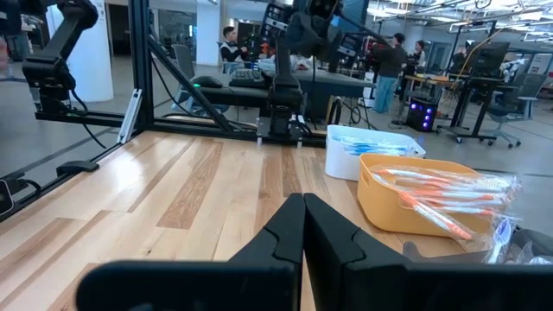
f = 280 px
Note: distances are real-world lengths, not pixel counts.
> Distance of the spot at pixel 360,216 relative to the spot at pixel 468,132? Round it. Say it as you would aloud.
four hundred sixty-four centimetres
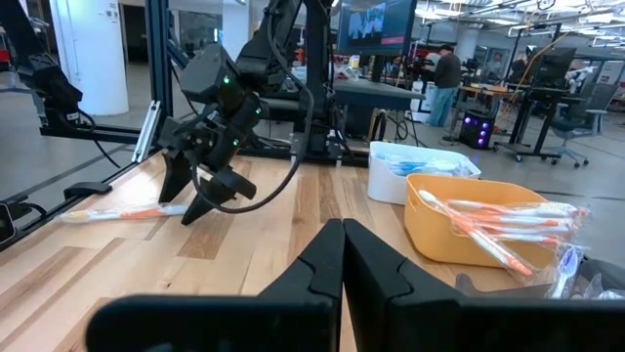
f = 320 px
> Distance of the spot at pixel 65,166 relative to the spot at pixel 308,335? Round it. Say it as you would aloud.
three hundred twenty-two centimetres
